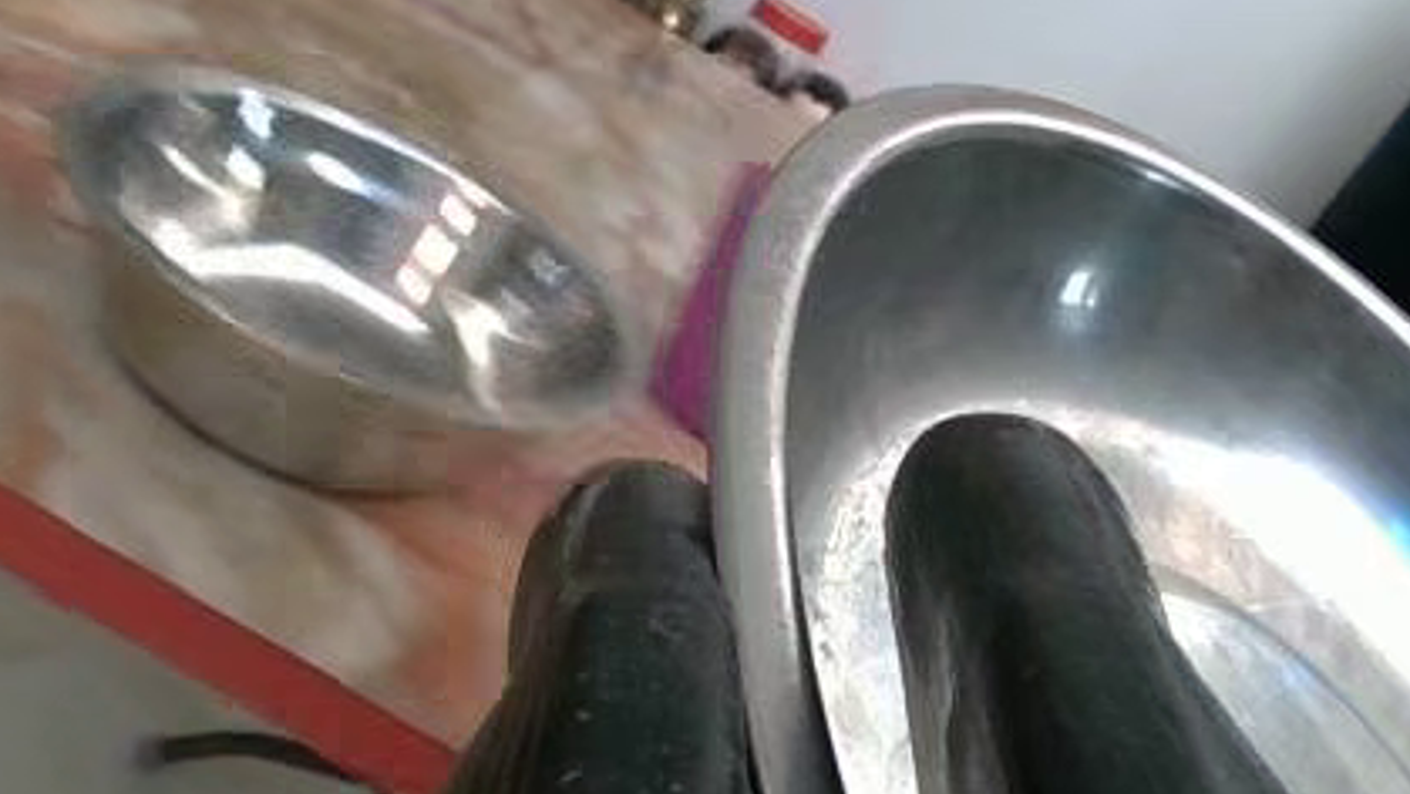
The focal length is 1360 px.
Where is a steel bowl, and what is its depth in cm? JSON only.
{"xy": [334, 267], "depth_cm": 37.8}
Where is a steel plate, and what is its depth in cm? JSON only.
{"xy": [1320, 637], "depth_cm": 19.2}
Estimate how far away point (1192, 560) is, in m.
0.185
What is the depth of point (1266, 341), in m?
0.194
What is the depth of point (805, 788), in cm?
7.8
